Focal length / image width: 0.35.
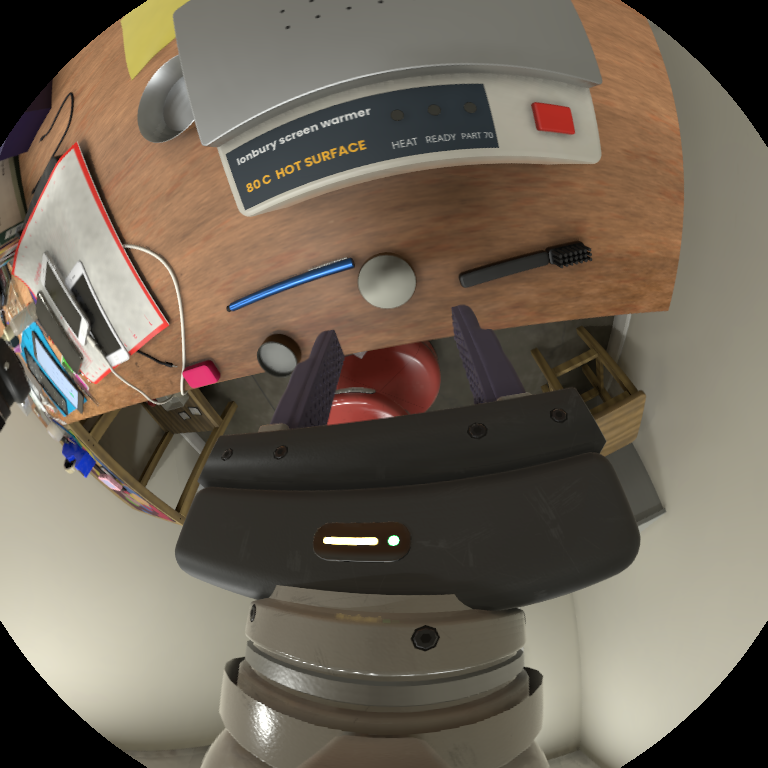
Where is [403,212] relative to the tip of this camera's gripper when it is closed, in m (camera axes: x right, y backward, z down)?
(0.007, -0.010, -0.088)

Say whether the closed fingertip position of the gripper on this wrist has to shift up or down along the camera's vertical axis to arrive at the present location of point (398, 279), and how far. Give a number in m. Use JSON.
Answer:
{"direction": "up", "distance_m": 0.047}

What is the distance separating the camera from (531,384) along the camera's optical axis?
3.975 ft

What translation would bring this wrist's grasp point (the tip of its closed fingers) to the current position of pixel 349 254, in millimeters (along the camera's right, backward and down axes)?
(-31, -32, -65)

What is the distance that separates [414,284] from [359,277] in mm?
40

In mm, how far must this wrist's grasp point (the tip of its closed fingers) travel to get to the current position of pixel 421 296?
69

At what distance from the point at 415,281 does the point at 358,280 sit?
42mm

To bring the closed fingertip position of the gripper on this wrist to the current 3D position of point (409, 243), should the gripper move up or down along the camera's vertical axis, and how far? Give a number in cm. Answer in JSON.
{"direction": "up", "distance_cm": 7.1}

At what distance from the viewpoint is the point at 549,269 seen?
17.6 centimetres

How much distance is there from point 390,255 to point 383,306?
0.041 m

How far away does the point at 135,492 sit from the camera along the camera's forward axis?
667mm

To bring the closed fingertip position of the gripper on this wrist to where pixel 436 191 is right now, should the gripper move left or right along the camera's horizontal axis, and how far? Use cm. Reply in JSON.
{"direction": "right", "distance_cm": 2.9}

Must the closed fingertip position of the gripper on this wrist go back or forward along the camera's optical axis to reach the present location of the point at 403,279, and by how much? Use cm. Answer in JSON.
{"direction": "forward", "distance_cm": 3.7}

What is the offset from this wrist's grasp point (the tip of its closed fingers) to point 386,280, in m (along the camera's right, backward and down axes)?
(-0.004, -0.038, -0.046)

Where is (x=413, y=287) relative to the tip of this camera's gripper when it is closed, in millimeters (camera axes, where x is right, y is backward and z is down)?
(16, -40, -42)

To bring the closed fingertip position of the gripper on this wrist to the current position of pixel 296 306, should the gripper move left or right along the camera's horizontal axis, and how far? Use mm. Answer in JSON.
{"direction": "left", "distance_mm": 78}

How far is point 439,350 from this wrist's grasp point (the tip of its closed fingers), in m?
0.999

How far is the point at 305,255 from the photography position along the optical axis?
7.16 inches

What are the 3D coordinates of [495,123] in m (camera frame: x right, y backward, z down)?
(0.051, -0.076, -0.120)

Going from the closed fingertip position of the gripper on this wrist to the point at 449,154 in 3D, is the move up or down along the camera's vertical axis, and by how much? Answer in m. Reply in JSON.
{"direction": "up", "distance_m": 0.076}
